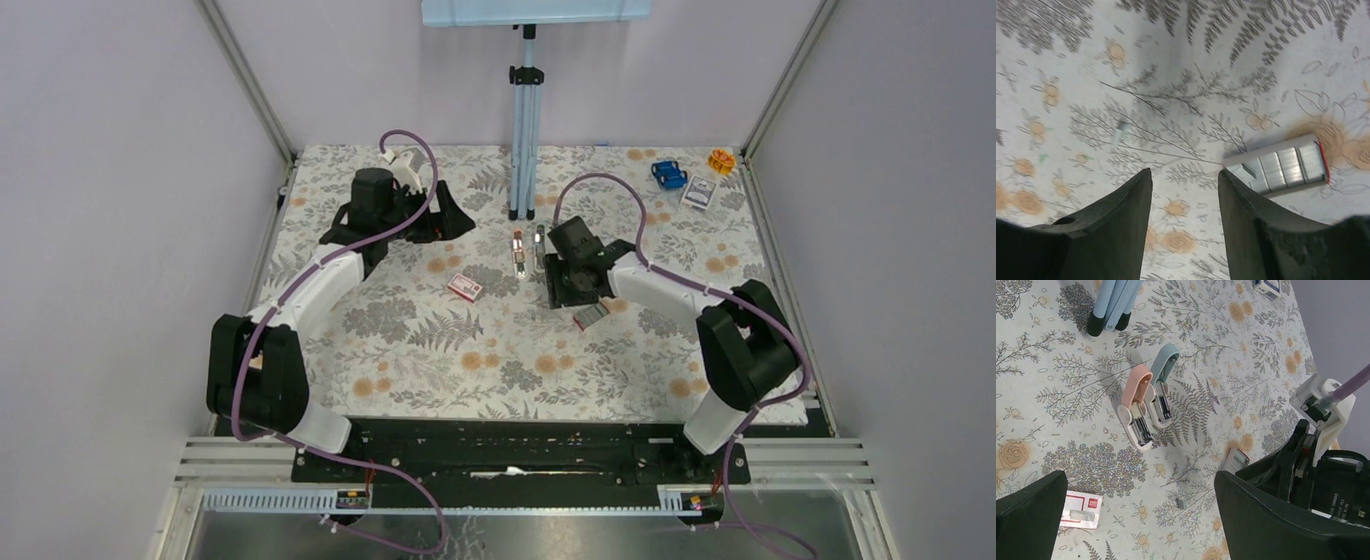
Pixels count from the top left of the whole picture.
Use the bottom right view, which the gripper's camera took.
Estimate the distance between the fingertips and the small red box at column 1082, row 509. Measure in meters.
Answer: My estimate: 0.169 m.
